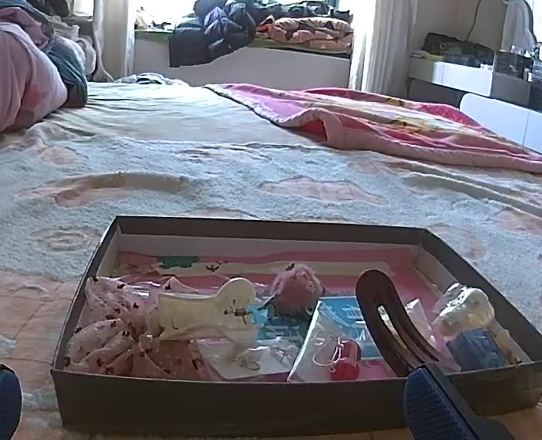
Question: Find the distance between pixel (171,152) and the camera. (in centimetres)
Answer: Approx. 75.6 centimetres.

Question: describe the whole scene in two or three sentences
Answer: An open, shallow box of small accessories and plastic-wrapped items sits on a bed with a pale, fluffy patterned cover. Behind it are a bright pink blanket and other bedding, with more fabric piled by the window. White furniture with items on top stands on the right.

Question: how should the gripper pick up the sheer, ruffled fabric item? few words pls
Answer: Pinch a fold gently, lift slowly.

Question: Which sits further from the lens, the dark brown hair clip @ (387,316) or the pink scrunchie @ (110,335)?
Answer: The dark brown hair clip.

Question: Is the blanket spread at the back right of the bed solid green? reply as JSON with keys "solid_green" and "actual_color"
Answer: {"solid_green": false, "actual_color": "mostly pink, with lighter and yellowish patterning"}

